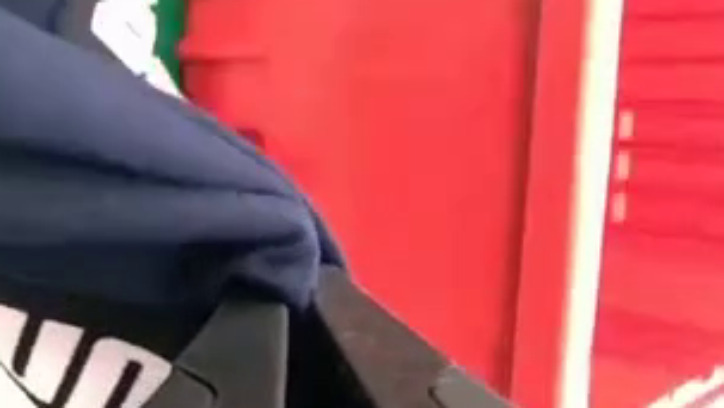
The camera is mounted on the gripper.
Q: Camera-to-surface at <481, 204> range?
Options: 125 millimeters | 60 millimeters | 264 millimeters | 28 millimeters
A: 264 millimeters
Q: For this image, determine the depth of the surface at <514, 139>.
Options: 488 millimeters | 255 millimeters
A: 255 millimeters
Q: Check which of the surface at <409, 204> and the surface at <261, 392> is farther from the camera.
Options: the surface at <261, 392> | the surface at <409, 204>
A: the surface at <409, 204>
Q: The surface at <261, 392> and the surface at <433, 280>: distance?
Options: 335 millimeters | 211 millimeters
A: 211 millimeters
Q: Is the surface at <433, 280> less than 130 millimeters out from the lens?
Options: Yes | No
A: No
